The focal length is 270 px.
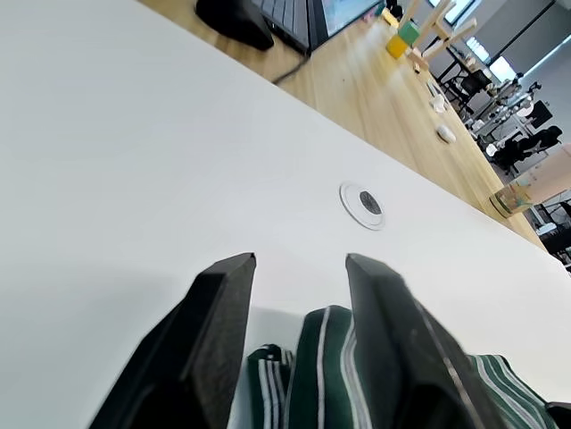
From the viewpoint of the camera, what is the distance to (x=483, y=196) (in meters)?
0.607

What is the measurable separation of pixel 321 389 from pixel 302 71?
0.411m

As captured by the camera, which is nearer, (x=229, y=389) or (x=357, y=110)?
(x=229, y=389)

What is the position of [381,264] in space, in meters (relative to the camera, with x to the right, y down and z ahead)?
(0.027, 0.010, 0.081)

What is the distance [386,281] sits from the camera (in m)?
0.072

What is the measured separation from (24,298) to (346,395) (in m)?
0.148

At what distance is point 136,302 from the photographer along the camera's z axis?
0.416 ft

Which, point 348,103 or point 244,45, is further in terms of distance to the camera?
point 348,103

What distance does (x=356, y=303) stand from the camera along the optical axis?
84 millimetres

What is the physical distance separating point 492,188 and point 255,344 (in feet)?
2.573

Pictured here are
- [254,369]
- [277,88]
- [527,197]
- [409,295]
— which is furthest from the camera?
[527,197]

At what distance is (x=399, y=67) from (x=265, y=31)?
2.143ft

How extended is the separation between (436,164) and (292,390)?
54.5cm

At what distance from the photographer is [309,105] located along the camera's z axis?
1.148 ft

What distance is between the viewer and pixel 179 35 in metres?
0.255

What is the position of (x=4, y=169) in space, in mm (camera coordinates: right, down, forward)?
(-134, -30, 124)

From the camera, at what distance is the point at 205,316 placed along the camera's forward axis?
62 mm

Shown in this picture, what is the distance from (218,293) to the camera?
0.067m

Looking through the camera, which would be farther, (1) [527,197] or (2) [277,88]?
(1) [527,197]

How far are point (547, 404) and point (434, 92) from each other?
0.944 meters

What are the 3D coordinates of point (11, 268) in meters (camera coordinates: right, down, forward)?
(-0.114, 0.015, 0.108)

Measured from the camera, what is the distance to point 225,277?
7.2 centimetres

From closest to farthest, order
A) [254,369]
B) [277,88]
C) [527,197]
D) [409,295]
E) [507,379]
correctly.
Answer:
[409,295] < [254,369] < [507,379] < [277,88] < [527,197]
